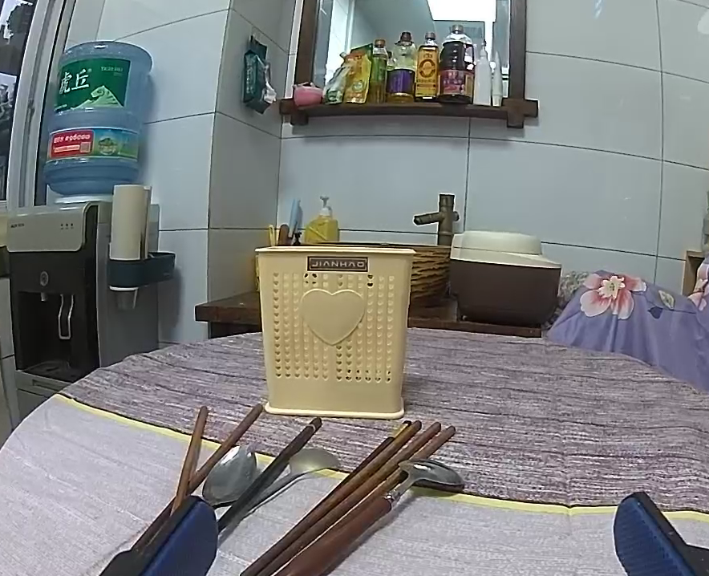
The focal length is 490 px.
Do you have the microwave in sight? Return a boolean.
false
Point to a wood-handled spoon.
x=414, y=482
